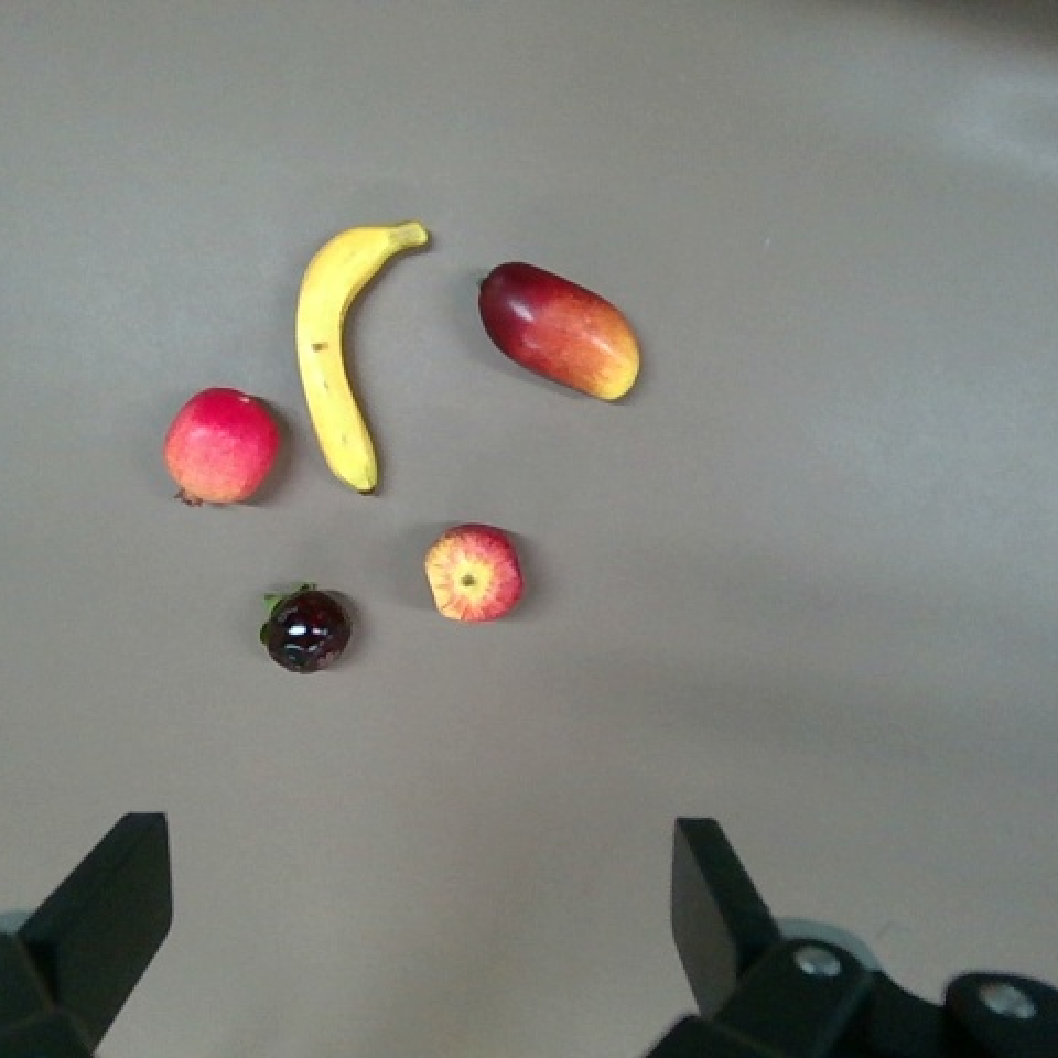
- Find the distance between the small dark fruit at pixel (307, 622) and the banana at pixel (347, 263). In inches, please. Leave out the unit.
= 9.9
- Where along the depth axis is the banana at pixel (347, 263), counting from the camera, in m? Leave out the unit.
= 0.586
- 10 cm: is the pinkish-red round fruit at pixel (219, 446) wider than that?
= No
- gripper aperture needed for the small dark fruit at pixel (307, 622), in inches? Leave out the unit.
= 2.4
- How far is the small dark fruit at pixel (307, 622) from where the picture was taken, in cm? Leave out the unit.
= 60.3
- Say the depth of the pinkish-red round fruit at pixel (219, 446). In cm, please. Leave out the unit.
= 57.5
